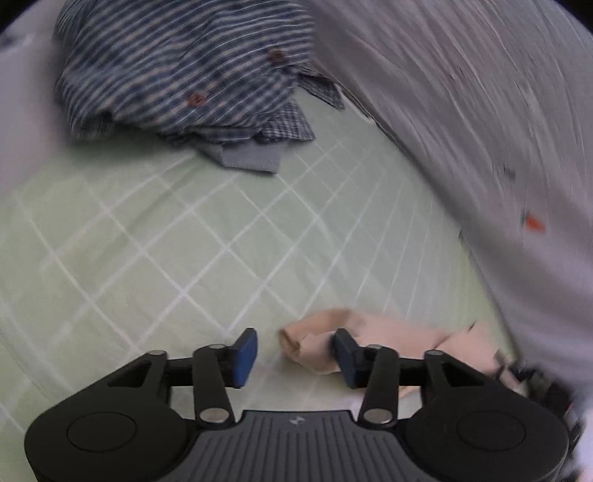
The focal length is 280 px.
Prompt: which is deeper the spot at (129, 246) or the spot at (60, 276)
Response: the spot at (129, 246)

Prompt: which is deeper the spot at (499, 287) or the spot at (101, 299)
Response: the spot at (499, 287)

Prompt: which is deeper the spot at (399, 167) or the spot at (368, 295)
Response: the spot at (399, 167)

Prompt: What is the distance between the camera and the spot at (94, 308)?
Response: 13.2 cm

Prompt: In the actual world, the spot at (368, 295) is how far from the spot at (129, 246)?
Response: 21.7 cm

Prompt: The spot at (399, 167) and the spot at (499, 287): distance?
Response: 38.9 cm

